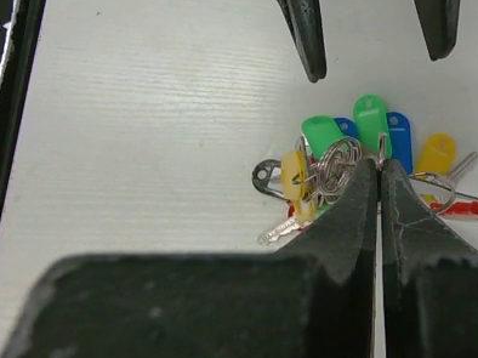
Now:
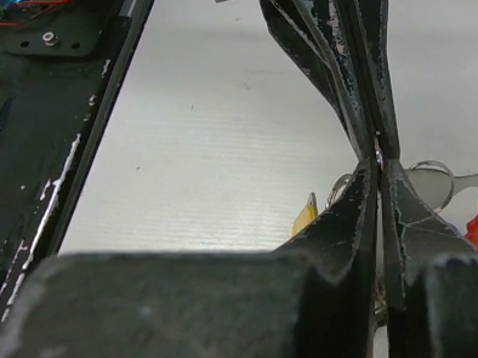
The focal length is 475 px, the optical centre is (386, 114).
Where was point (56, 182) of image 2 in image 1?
[7, 25]
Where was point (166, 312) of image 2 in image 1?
on the gripper
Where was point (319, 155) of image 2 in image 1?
hidden
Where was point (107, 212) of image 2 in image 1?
[71, 60]
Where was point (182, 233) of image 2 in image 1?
[156, 84]
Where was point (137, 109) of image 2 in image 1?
out of view
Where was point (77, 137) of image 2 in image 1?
out of view
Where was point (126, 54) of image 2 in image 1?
out of view
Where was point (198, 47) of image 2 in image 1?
out of view
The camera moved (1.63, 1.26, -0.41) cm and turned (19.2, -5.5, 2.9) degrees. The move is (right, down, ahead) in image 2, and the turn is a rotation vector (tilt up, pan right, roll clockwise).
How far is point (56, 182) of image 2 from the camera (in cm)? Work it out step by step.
Match in image 1: (7, 25)
Lens distortion: too large to triangulate
Estimated depth ≈ 32.2 cm
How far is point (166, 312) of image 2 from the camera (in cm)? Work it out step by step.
Match in image 1: it moves with the camera, so can't triangulate
Estimated depth ≈ 3.2 cm
